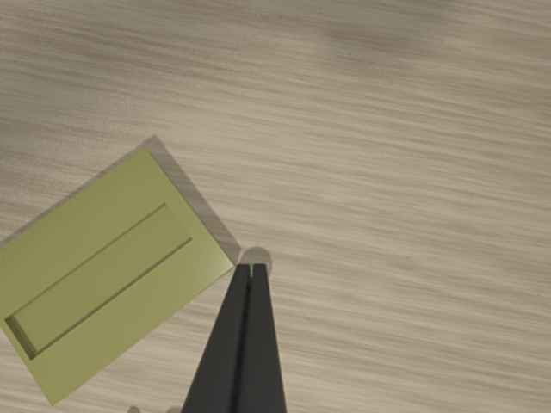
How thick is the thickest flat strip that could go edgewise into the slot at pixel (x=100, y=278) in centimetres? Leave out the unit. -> 4
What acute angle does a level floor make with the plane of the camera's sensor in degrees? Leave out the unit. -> 10
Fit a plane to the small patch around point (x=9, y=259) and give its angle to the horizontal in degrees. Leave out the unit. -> 0
